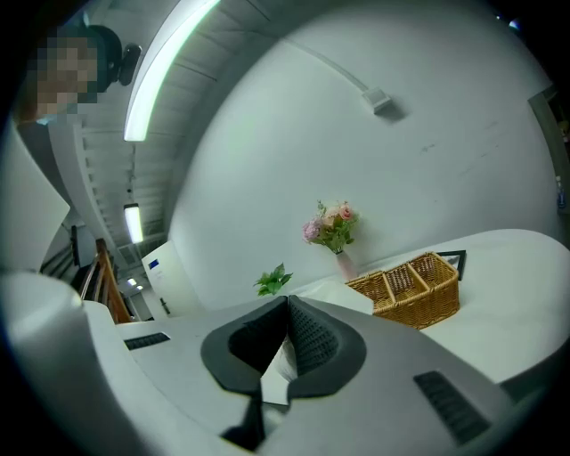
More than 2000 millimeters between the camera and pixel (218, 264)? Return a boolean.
false
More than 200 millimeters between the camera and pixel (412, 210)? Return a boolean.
true
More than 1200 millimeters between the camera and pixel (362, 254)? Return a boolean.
false
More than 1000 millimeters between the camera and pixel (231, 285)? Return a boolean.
true
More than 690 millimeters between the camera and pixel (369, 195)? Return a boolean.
false
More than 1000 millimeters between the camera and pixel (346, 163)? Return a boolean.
false
